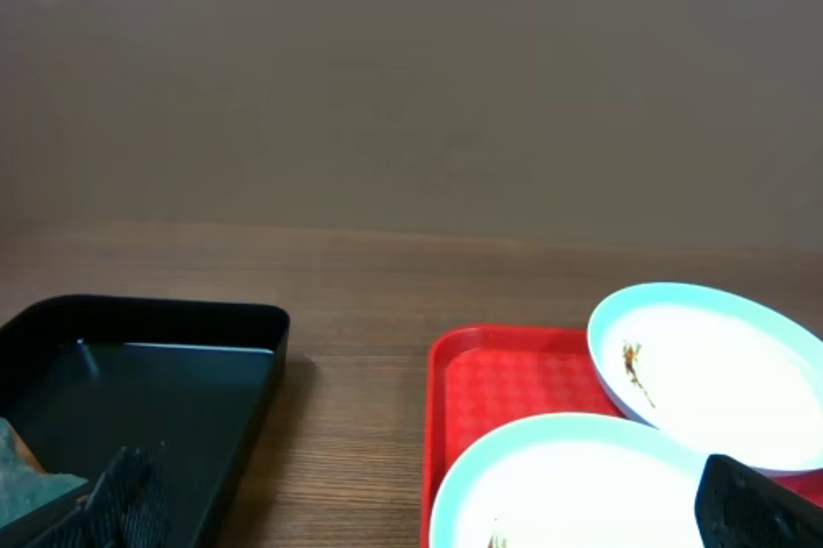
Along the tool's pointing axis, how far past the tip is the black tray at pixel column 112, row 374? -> 24 cm more.
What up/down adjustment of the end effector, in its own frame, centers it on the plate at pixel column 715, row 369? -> Move the gripper 16 cm down.
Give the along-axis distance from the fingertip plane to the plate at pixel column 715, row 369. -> Looks like 27 cm.
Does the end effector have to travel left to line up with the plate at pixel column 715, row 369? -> No
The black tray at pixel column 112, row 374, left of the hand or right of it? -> Confirmed: left.
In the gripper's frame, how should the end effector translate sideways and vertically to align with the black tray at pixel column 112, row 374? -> It's 22 cm left and 14 cm down.
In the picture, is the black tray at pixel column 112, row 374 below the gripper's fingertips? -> No.
